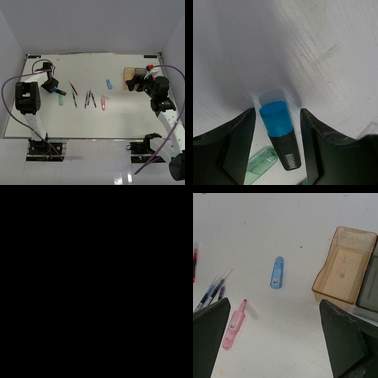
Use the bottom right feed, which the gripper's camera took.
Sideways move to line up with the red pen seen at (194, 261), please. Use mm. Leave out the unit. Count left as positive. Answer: 254
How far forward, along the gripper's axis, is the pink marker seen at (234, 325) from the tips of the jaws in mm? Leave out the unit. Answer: 87
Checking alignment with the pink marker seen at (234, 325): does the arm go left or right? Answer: left
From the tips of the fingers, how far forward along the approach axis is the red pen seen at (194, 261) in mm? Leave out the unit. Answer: 283
